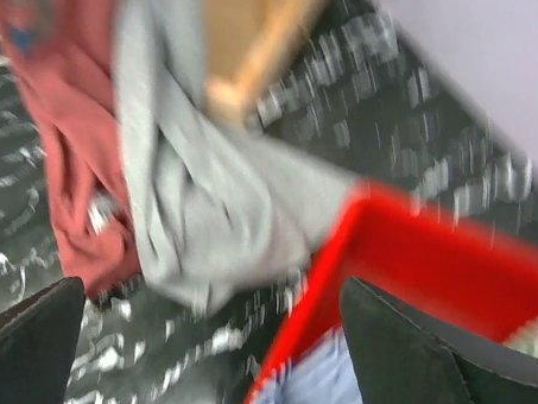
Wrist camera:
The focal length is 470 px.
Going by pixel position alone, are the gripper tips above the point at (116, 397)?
Yes.
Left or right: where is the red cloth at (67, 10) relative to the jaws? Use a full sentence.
For alignment with the red cloth, the direction of travel is left.
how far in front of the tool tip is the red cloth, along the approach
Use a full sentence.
The remaining forward travel before the fingers are even with the red cloth is 31 cm.
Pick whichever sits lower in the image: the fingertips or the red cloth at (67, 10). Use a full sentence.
The fingertips are lower in the image.
